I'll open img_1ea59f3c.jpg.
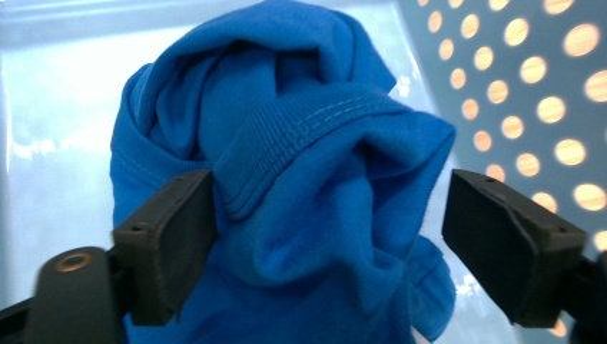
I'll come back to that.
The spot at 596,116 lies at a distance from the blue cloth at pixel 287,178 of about 4 inches.
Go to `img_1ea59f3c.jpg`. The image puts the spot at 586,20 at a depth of 4 inches.
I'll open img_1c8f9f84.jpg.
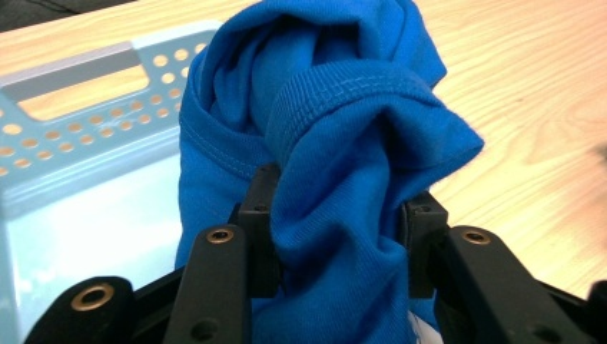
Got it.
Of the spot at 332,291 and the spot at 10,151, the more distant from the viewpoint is the spot at 10,151.
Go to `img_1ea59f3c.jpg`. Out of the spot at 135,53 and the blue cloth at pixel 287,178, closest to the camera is the blue cloth at pixel 287,178.
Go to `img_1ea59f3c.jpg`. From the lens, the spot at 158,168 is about 4 inches away.
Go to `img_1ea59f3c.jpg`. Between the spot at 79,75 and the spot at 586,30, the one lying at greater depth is the spot at 79,75.
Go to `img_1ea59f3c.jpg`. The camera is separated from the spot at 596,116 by 4 inches.
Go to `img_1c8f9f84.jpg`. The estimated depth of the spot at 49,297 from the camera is 8 inches.
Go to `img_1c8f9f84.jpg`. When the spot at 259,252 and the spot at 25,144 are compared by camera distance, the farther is the spot at 25,144.
